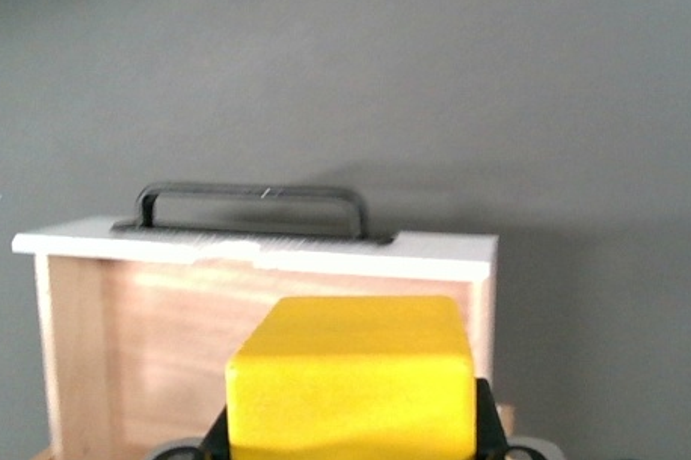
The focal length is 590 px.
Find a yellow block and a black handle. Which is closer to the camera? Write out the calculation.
Yellow block: pixel (350, 389), depth ≈ 11.4 cm
Black handle: pixel (323, 196), depth ≈ 51.0 cm
Compare the depths: 11.4 < 51.0
Closer: yellow block
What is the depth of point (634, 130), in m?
0.456
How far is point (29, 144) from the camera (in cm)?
57.2
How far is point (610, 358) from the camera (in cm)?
50.1
